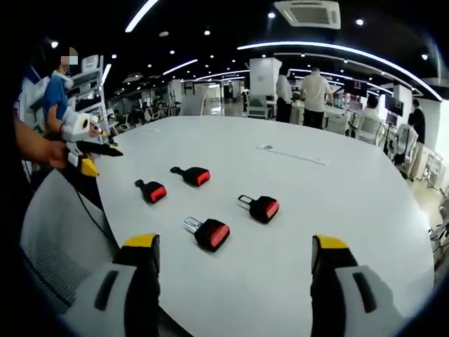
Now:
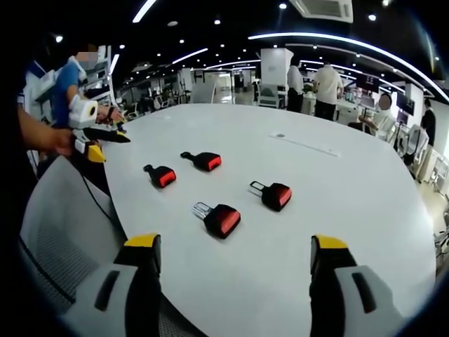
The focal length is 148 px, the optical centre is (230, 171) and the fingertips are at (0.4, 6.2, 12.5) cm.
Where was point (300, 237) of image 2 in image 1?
[289, 247]
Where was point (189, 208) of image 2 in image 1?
[179, 223]
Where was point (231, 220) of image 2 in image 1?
[220, 234]
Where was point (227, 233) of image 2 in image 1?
[217, 246]
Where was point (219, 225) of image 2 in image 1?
[209, 239]
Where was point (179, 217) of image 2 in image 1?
[170, 232]
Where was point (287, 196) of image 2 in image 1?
[275, 208]
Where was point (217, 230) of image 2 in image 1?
[207, 244]
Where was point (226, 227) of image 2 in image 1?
[215, 241]
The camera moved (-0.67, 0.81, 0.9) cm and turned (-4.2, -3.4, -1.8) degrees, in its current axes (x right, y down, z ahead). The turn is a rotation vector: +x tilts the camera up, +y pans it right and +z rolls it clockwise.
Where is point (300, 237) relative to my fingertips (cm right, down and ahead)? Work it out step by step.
Same point in image 1: (289, 247)
Lens distortion: too large to triangulate
Depth ~ 20.9 cm
Right of the camera ~ 11.7 cm
Down from the camera ~ 10.9 cm
From the fingertips = (right, down, depth) - fingertips = (11.7, 10.9, 20.9) - (0.4, 6.2, 12.5) = (11.3, 4.7, 8.4) cm
Would closing now pinch that exact spot? no
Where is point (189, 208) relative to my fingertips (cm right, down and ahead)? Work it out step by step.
Same point in image 1: (179, 223)
Lens distortion: small
Without the rotation = (179, 223) rotated by (4.2, 3.4, 1.8) degrees = (188, 209)
Shift in x = 188 - 189 = -1 px, too small to triangulate
Depth ~ 28.1 cm
Right of the camera ~ -8.2 cm
Down from the camera ~ 7.4 cm
From the fingertips = (right, down, depth) - fingertips = (-8.2, 7.4, 28.1) - (0.4, 6.2, 12.5) = (-8.6, 1.2, 15.6) cm
Would closing now pinch that exact spot? no
